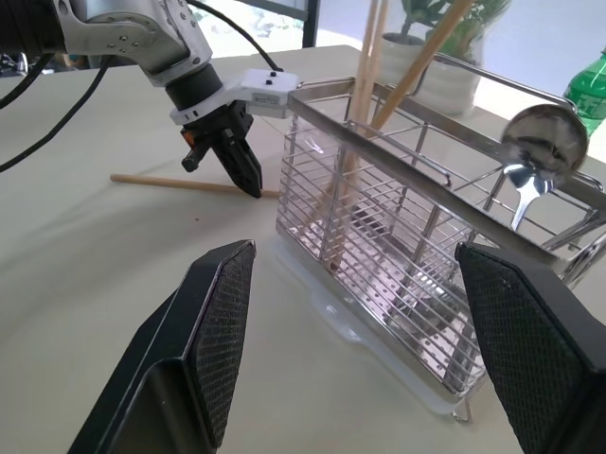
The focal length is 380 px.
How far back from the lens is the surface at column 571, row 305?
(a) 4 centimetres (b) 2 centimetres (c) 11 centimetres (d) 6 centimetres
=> d
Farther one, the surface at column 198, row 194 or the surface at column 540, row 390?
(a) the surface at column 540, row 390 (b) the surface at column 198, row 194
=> b
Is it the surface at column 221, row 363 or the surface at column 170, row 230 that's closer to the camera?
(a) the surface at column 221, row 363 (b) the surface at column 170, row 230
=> a
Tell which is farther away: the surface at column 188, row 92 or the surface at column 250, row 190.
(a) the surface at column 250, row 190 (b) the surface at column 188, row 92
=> a
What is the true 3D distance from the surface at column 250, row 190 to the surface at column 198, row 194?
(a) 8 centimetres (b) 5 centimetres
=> b
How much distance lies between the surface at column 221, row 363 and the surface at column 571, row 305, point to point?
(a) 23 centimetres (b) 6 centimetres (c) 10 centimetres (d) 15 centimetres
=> b
